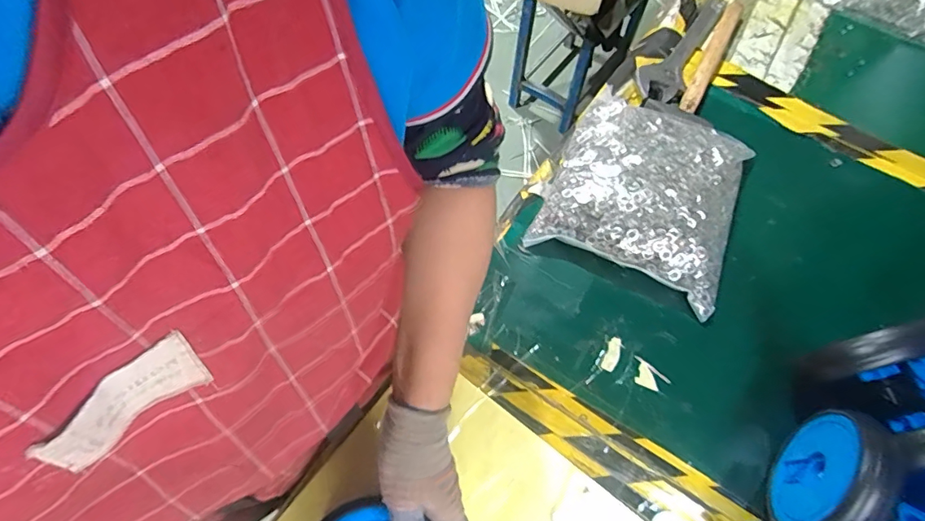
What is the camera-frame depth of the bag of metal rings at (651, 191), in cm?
64.5
